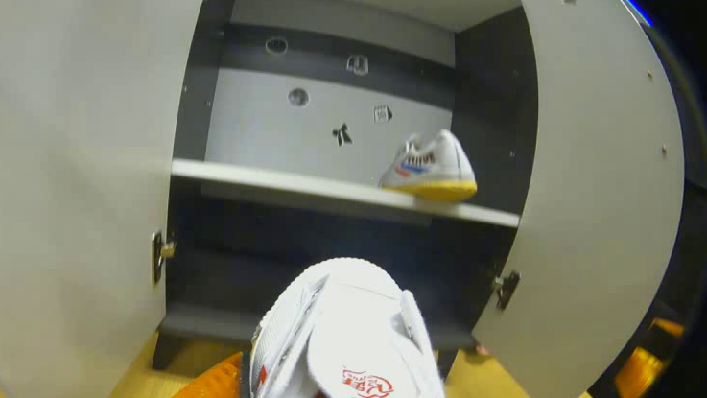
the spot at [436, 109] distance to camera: 60.8 centimetres
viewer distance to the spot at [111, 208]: 17.1 centimetres
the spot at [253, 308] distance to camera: 37.8 centimetres
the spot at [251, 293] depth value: 41.3 centimetres
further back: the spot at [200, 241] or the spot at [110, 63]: the spot at [200, 241]
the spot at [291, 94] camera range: 53.3 centimetres
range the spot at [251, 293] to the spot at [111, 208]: 28.8 centimetres
